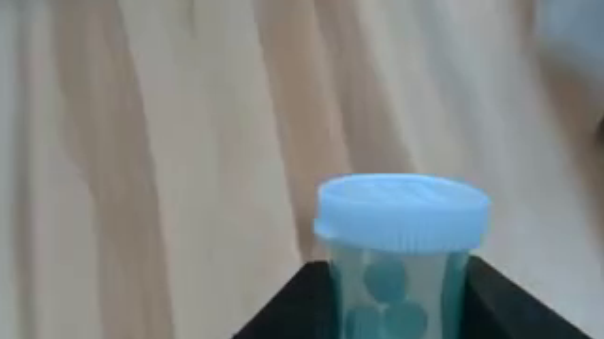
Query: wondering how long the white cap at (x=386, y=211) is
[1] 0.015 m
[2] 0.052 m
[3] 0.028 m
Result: [3] 0.028 m
